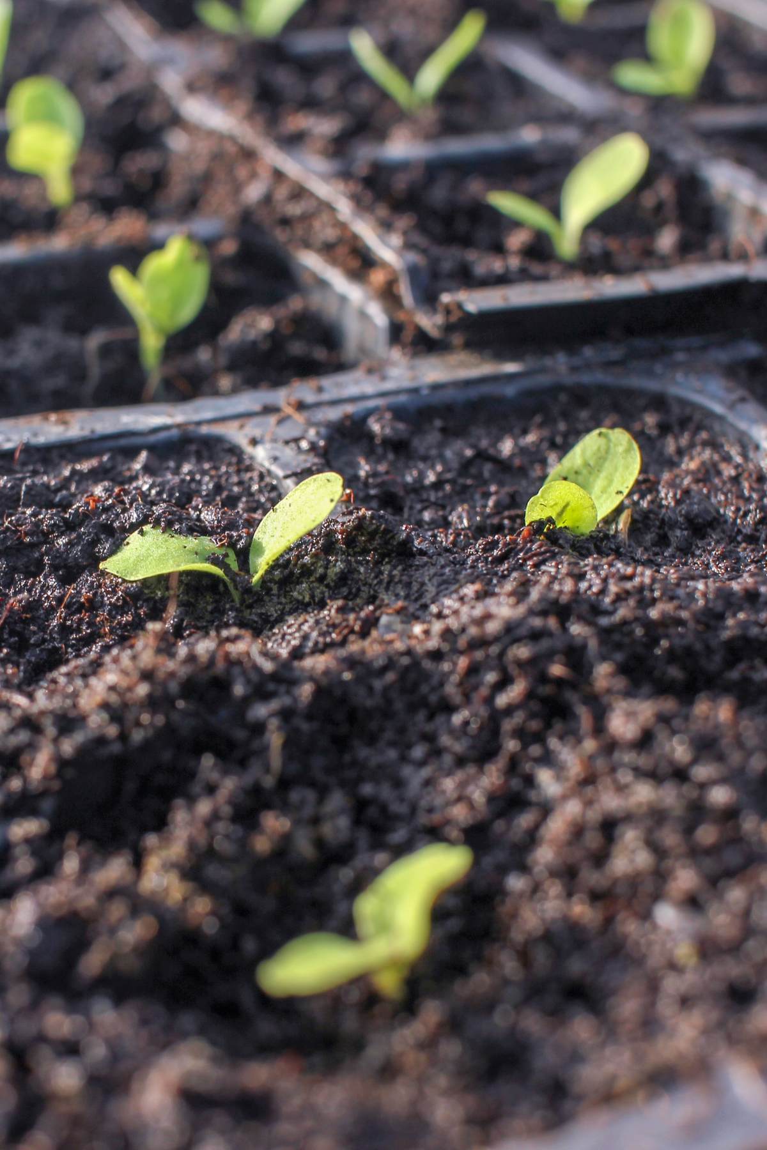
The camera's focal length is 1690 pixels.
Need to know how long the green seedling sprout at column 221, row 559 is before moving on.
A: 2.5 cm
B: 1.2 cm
A: 2.5 cm

